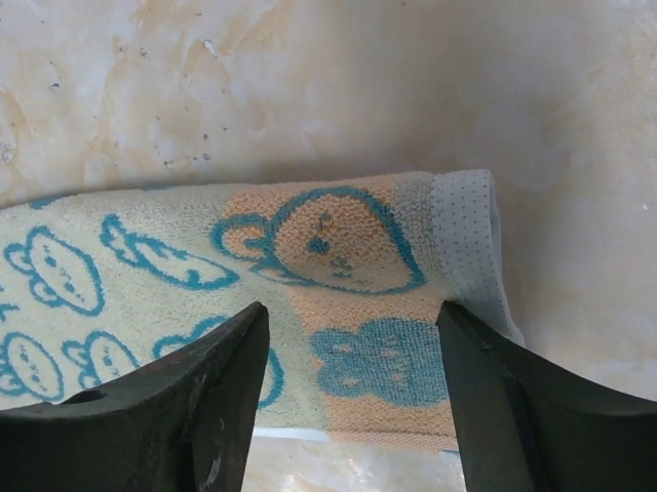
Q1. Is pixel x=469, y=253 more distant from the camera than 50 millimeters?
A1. Yep

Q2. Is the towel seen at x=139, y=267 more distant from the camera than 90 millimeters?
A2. Yep

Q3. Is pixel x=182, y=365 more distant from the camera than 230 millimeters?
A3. Nope

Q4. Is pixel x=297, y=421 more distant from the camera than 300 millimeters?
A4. Nope

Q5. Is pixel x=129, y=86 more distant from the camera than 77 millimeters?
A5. Yep

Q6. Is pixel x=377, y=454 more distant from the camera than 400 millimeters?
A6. Nope

